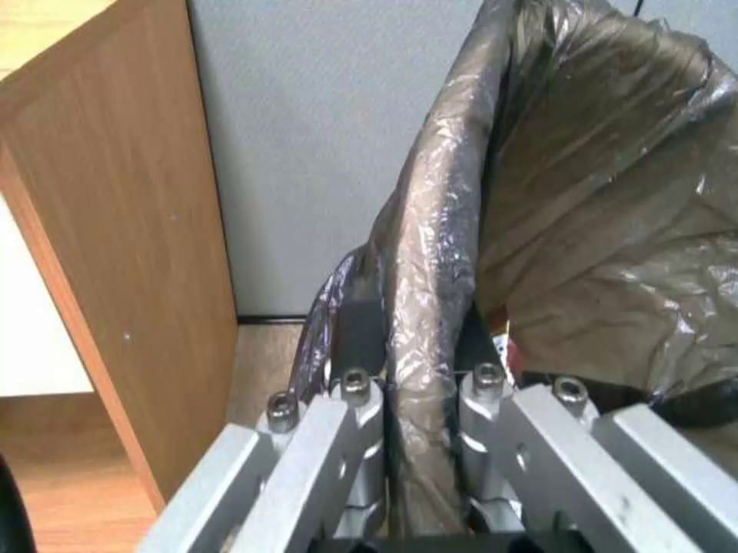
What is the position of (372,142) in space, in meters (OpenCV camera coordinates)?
(0.007, -0.149, 0.548)

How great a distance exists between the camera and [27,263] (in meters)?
0.224

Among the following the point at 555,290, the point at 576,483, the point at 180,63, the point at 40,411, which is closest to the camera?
the point at 576,483

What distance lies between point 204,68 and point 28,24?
0.248 meters

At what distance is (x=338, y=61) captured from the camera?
48.9 cm

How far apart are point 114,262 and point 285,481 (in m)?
0.298

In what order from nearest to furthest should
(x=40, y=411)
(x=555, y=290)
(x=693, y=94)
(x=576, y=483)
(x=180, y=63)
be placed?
(x=576, y=483) < (x=693, y=94) < (x=555, y=290) < (x=180, y=63) < (x=40, y=411)

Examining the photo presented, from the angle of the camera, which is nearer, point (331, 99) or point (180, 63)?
point (180, 63)

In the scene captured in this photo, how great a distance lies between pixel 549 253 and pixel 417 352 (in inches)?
5.84

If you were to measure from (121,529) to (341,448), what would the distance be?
0.477 m

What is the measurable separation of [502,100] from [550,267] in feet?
0.320

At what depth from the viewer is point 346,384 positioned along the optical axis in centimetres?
9.9

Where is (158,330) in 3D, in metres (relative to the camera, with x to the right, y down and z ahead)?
(-0.208, 0.039, 0.373)

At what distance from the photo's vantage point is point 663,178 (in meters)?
0.193

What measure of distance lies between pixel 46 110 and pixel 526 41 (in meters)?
0.278

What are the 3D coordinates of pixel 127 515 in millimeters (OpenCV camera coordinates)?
(-279, 208, 434)

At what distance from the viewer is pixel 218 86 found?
1.623 ft

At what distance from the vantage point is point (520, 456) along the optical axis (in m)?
0.084

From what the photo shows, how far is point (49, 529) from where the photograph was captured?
0.419 metres

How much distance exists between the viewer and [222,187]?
1.857 feet

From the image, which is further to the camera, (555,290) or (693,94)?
(555,290)

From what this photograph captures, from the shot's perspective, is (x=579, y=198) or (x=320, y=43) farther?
(x=320, y=43)

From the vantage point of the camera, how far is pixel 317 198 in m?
0.589
